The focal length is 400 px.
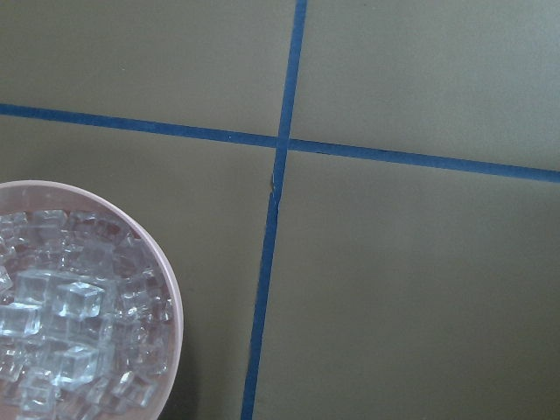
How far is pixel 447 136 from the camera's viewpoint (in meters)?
0.359

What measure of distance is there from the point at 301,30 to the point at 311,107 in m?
0.071

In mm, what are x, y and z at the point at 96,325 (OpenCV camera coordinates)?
(-139, 88, 305)

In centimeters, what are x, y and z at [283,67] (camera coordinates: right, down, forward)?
(0.3, -12.7, 36.5)

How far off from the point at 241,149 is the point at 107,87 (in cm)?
13.6

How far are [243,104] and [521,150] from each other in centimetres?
25.0

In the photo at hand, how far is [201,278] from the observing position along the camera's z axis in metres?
0.358

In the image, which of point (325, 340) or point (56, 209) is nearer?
point (56, 209)

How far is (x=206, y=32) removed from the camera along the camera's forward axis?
1.208 ft

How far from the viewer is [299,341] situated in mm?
354

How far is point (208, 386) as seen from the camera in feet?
1.157

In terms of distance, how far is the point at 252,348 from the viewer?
35.4 cm

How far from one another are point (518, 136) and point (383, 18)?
159 millimetres

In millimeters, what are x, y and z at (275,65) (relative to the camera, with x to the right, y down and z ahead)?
(-5, -130, 365)

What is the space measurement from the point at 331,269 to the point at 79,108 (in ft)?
0.885

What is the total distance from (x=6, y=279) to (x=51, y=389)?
0.092 m

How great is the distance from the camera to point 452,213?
35.6 cm

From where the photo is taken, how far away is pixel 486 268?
353mm

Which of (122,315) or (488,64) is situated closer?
(122,315)

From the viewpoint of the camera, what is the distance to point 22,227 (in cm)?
31.1

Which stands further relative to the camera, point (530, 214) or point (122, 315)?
point (530, 214)
